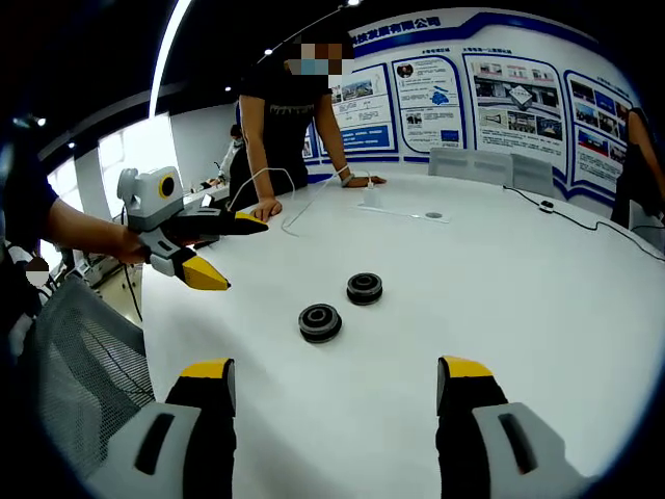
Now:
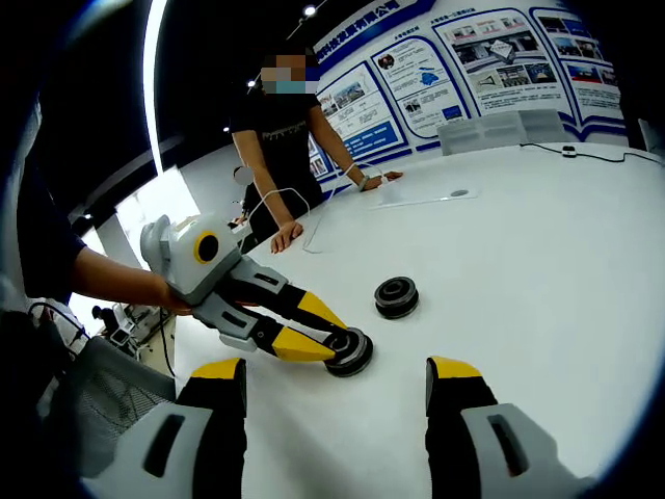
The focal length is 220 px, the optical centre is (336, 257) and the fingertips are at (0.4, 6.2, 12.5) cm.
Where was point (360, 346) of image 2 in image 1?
[333, 321]
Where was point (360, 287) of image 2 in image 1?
[332, 273]
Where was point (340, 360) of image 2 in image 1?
[313, 328]
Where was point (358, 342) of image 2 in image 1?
[332, 317]
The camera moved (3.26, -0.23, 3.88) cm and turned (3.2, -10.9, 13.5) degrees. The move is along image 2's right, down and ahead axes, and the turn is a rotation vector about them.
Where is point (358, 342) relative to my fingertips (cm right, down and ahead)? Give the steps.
Same point in image 1: (332, 317)
Lens distortion: small
Without the rotation = (332, 317) rotated by (-3.2, 10.9, -13.5) degrees = (390, 326)
Parallax in x = 390 - 358 = 32 px
Pixels from centre = 390 - 336 = 54 px
Depth = (focal length · move right - pixels from centre · move ahead) / parallax = (220 · 3.26 - 54 · 3.88) / 32 = (717.2 - 209.52) / 32 = 507.68 / 32 = 15.9 cm
Right of the camera ≈ 1.7 cm
Down from the camera ≈ 6.4 cm
Offset = (right, down, depth) - fingertips = (1.7, 6.4, 15.9) - (0.4, 6.2, 12.5) = (1.3, 0.2, 3.4) cm
Between the fingers? no
